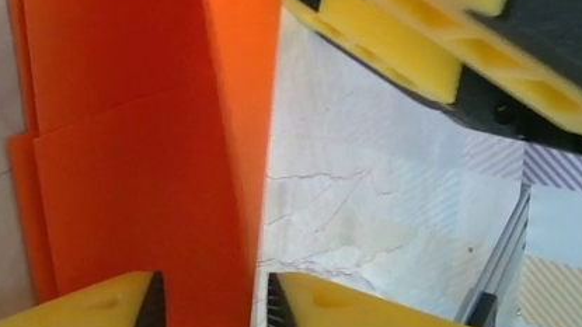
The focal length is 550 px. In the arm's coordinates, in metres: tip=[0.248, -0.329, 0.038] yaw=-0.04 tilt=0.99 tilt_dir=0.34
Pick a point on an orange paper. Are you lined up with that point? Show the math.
Orange paper: at (122, 34)
Going straight down, the gripper lands at: (215, 300)
Gap right in the image ≈ -0.004 m
Gap up in the image ≈ 0.044 m
Image right, in the arm's axes = (cos(yaw), sin(yaw)) = (cos(-0.04), sin(-0.04)) = (0.999, -0.040)
Image up, in the arm's axes = (-sin(yaw), cos(yaw)) = (0.040, 0.999)
Move = gap right · image right + gap up · image up = -0.004 · (0.999, -0.040) + 0.044 · (0.040, 0.999) = (-0.002, 0.044) m
Goal = tip + move = (0.248, -0.329) + (-0.002, 0.044) = (0.246, -0.285) m
Distance to move = √((-0.002)² + 0.044²) = 0.044 m
Lined up (within 0.02 m)? 0.044 ≥ 0.02, so no
